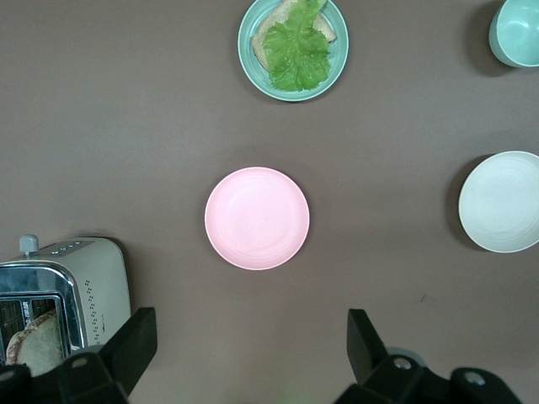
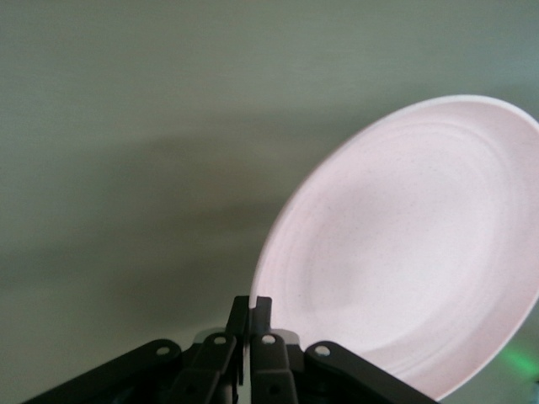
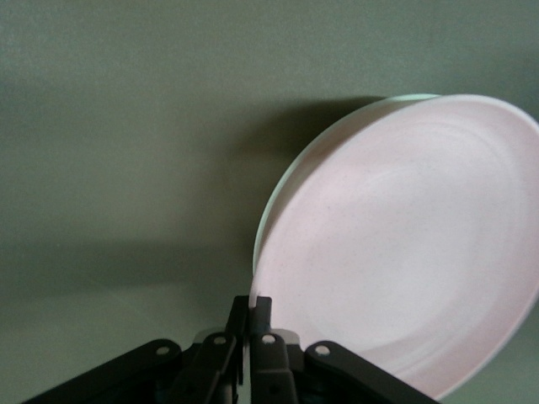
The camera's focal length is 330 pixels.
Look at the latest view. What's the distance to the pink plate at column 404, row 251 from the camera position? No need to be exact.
About 0.20 meters
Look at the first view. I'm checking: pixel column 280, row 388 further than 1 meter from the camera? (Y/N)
N
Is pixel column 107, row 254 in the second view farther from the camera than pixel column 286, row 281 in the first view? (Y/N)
N
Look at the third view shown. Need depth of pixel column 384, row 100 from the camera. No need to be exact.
About 0.19 meters
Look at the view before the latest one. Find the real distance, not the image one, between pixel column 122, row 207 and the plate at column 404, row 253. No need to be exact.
About 0.25 meters
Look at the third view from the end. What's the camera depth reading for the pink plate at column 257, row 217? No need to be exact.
About 0.65 meters
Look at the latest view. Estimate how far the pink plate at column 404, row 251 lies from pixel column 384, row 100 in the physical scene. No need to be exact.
About 0.09 meters
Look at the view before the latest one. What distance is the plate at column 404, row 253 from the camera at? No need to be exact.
About 0.19 meters
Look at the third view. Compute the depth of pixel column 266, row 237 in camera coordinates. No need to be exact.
About 0.16 meters
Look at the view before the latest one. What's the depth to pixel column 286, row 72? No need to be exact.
About 0.33 meters
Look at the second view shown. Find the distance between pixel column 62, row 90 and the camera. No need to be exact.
About 0.27 meters
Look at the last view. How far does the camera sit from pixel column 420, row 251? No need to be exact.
About 0.20 meters
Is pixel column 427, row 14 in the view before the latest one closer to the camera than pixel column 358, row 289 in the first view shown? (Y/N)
Y
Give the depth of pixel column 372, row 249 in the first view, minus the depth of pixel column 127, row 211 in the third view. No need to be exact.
0.47 meters
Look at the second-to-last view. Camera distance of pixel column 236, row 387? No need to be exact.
About 0.13 meters
